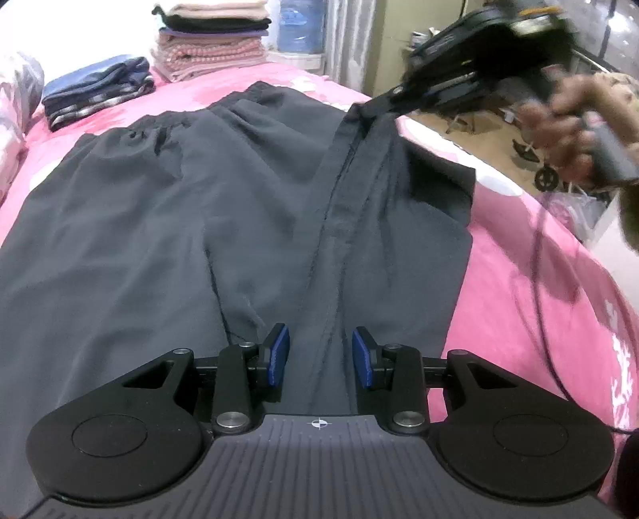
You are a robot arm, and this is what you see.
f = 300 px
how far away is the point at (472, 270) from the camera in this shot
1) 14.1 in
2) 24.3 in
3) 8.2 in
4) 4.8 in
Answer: 3) 8.2 in
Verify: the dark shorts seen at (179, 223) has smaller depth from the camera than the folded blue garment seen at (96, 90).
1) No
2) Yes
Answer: 2) Yes
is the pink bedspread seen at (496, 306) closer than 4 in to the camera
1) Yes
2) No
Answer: 2) No
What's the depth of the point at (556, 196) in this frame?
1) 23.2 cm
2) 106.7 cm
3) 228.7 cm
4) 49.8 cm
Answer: 2) 106.7 cm
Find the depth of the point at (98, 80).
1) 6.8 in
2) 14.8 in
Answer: 2) 14.8 in
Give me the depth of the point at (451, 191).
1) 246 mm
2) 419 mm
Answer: 1) 246 mm
